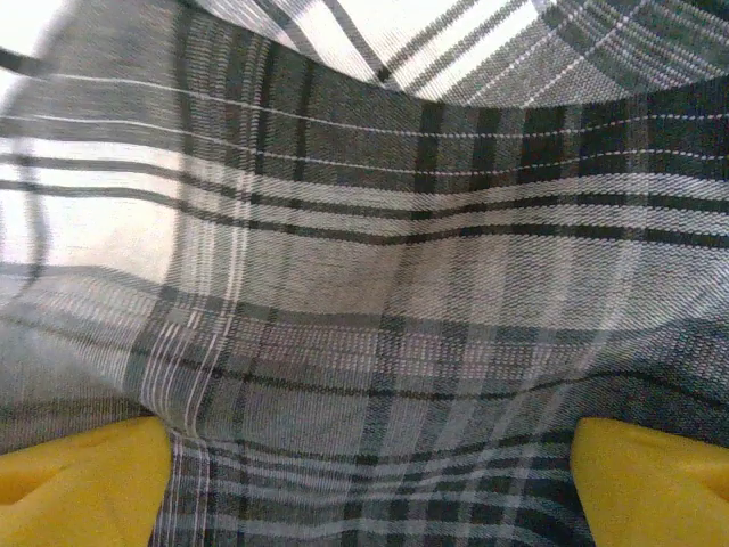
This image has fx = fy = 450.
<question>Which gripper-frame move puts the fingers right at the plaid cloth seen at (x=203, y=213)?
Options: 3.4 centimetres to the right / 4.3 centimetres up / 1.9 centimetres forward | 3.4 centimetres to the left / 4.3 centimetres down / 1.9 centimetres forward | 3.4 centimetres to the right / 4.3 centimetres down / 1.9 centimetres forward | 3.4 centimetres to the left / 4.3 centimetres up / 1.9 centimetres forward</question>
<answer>3.4 centimetres to the left / 4.3 centimetres up / 1.9 centimetres forward</answer>
